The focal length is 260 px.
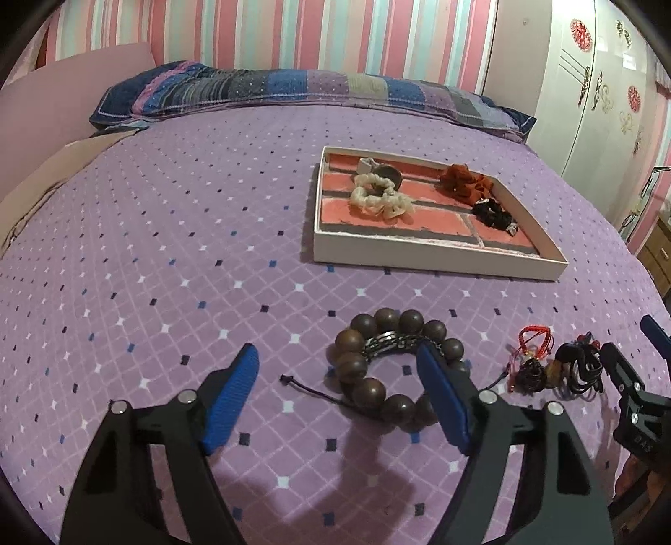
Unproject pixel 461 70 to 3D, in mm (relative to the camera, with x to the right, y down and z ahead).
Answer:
(841, -1366, 1155)

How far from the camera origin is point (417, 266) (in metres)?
0.241

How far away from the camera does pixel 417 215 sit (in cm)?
31.8

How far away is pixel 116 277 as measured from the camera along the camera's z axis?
0.199 metres

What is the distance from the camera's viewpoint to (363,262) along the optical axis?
0.239 meters

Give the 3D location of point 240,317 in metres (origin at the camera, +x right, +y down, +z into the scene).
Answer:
(-0.074, 0.033, 0.188)

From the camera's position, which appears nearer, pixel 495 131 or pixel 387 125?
pixel 387 125

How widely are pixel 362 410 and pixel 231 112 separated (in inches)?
39.10

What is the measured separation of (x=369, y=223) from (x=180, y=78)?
1.378m

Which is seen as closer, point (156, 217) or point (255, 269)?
point (255, 269)

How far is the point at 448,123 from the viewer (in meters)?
0.896

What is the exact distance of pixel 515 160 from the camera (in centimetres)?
66.2

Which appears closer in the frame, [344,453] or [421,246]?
[344,453]

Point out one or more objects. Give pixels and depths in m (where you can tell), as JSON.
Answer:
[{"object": "bead bracelet", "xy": [389, 369]}, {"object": "purple bedspread", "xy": [167, 234], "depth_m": 0.255}]

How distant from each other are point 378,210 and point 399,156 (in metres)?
0.162

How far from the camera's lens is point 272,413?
140 mm

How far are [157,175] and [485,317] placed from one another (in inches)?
21.58

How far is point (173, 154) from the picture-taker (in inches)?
17.76
